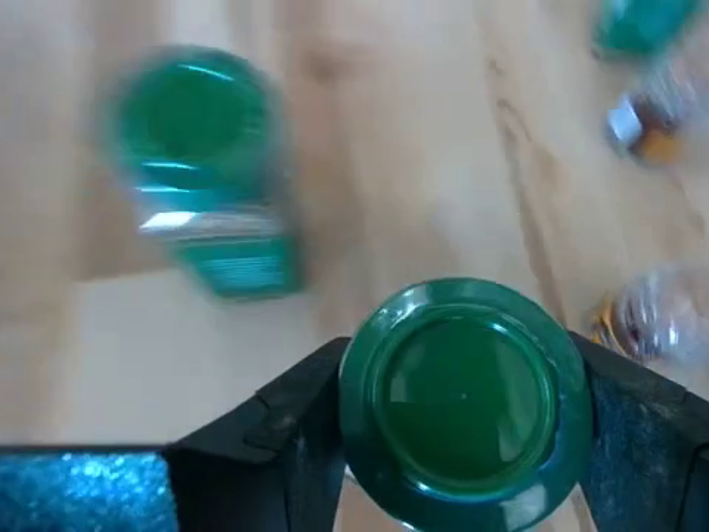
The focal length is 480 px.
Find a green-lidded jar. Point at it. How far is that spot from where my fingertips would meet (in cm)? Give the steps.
Where the fingertips would meet: pixel (449, 354), depth ≈ 11.0 cm
Green-lidded jar: pixel (192, 130), depth ≈ 12.4 cm
Forward = object depth - fingertip depth = 12.4 - 11.0 = 1.4 cm
Right of the fingertips ≈ -6.5 cm
Down from the fingertips ≈ -5.5 cm
Straight-line distance = √(forward² + right² + down²) = √(1.4² + (-6.5)² + (-5.5)²) = 8.6 cm
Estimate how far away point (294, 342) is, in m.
0.214
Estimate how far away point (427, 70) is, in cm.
27.8
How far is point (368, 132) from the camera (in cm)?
25.8
